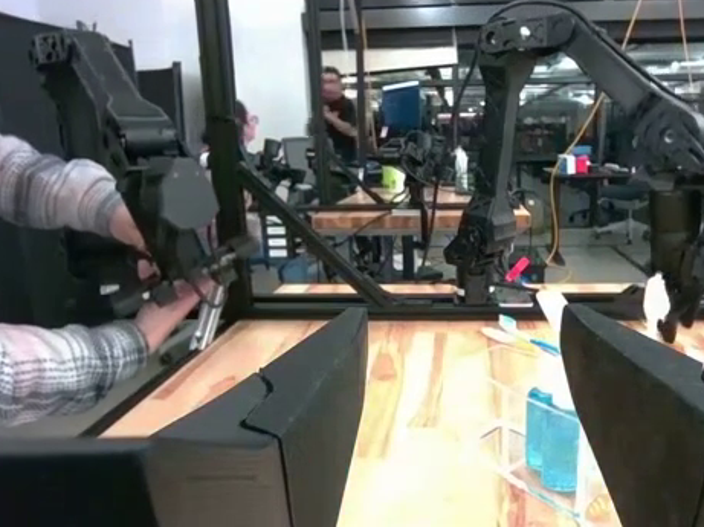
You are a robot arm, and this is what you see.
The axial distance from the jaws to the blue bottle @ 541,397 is 0.23 m.
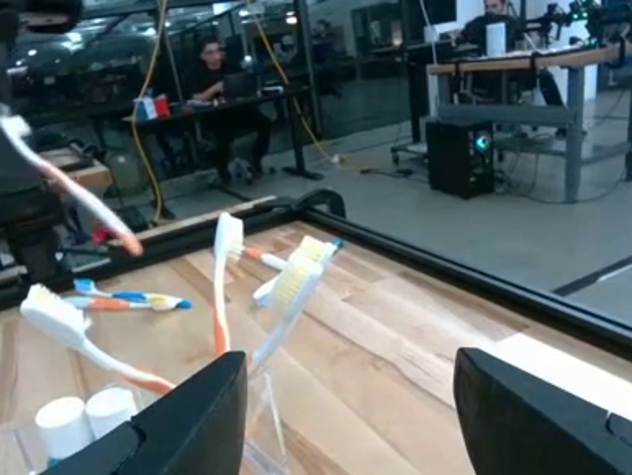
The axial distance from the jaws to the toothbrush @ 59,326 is 0.11 m.
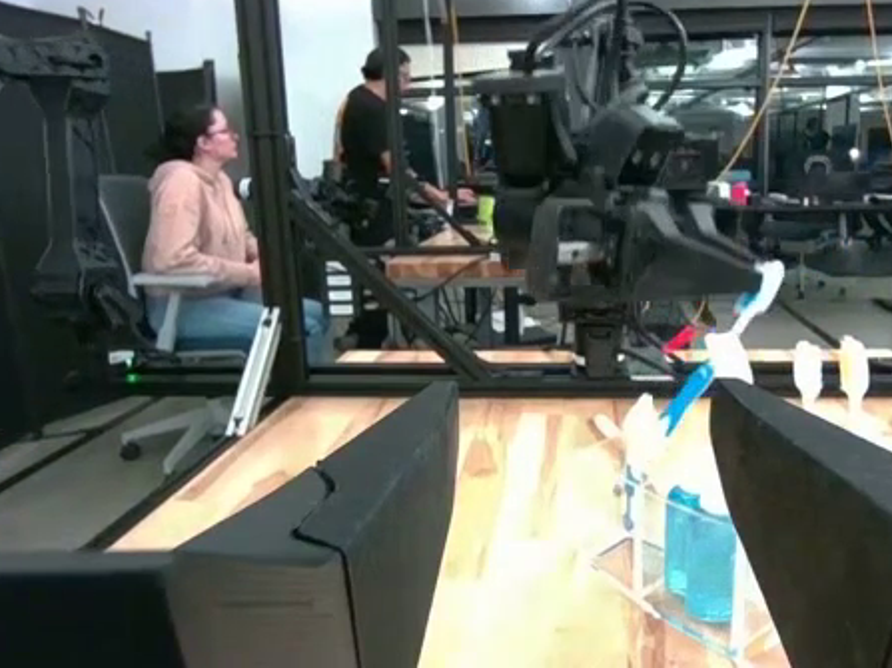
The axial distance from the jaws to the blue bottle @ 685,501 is 0.23 m.
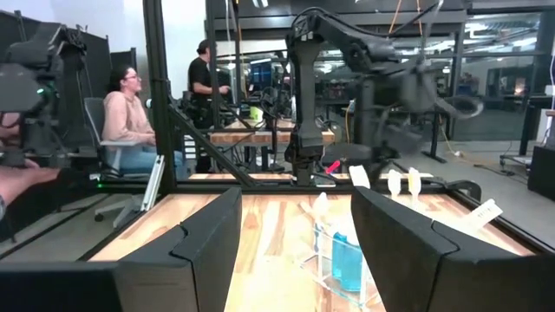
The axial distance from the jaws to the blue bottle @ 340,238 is 0.22 m.
